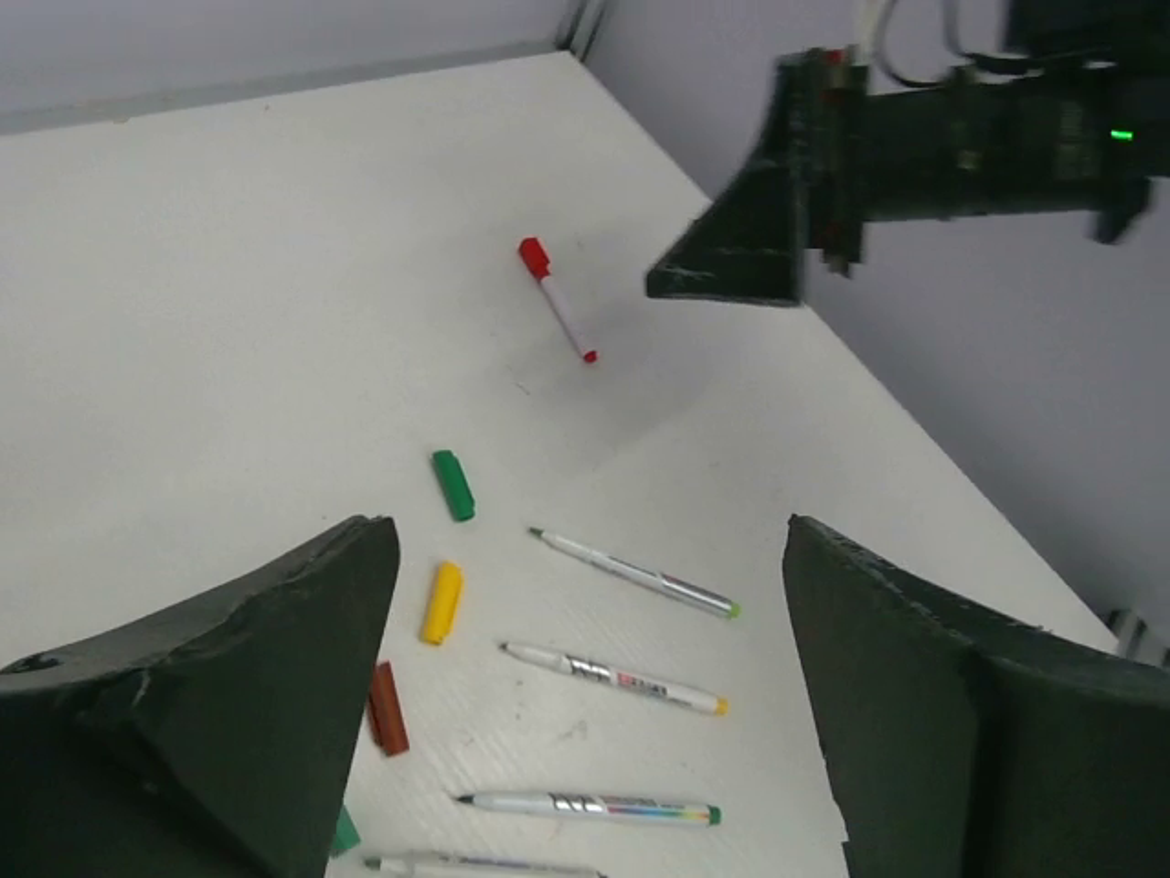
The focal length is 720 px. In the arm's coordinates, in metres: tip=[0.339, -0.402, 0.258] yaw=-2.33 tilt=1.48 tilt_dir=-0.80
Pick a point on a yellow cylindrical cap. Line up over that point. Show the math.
Yellow cylindrical cap: pixel (448, 577)
Spot straight below the gripper: (397, 745)
Error right in the image: about 0.013 m
Error up in the image: about 0.083 m
Image right, in the arm's axes = (cos(yaw), sin(yaw)) = (cos(-2.33), sin(-2.33)) = (-0.688, -0.725)
Image up, in the arm's axes = (-sin(yaw), cos(yaw)) = (0.725, -0.688)
Move = error right * image right + error up * image up = 0.013 * (-0.688, -0.725) + 0.083 * (0.725, -0.688) = (0.051, -0.067) m
Target = tip + move = (0.339, -0.402) + (0.051, -0.067) = (0.390, -0.469) m
Length of the move = sqrt(0.051^2 + (-0.067)^2) = 0.084 m
Already lined up (within 0.02 m)? 0.084 >= 0.02, so no
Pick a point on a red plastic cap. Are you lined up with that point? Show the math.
Red plastic cap: pixel (534, 255)
Spot straight below the gripper: (397, 745)
Error right in the image: about 0.044 m
Error up in the image: about 0.330 m
Image right, in the arm's axes = (cos(yaw), sin(yaw)) = (cos(-2.33), sin(-2.33)) = (-0.688, -0.725)
Image up, in the arm's axes = (-sin(yaw), cos(yaw)) = (0.725, -0.688)
Move = error right * image right + error up * image up = 0.044 * (-0.688, -0.725) + 0.330 * (0.725, -0.688) = (0.209, -0.259) m
Target = tip + move = (0.339, -0.402) + (0.209, -0.259) = (0.548, -0.661) m
Length of the move = sqrt(0.209^2 + (-0.259)^2) = 0.333 m
Lined up (within 0.02 m)? 0.333 >= 0.02, so no
